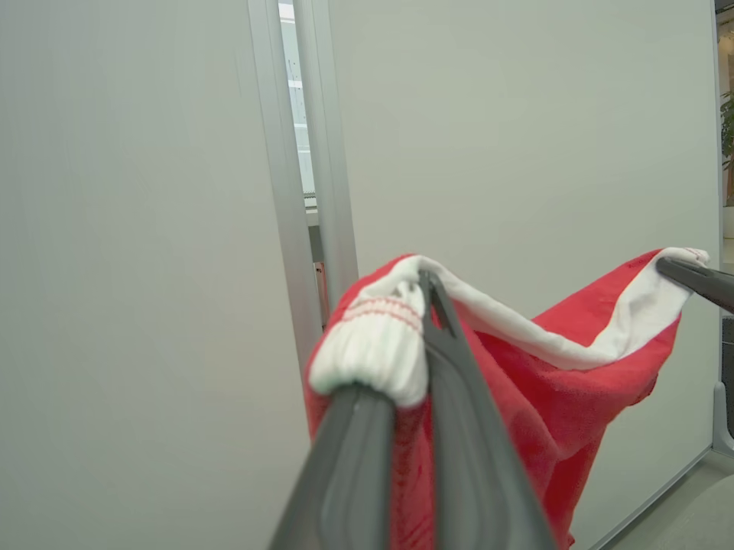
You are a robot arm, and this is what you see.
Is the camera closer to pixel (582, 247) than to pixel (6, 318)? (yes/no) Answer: No
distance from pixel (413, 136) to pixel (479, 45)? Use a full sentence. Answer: Measured point to point, pixel (413, 136) and pixel (479, 45) are 0.170m apart.
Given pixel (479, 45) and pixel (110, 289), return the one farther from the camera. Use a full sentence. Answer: From the camera's viewpoint, the farther of pixel (479, 45) and pixel (110, 289) is pixel (479, 45).
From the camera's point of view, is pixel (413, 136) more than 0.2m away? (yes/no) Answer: Yes
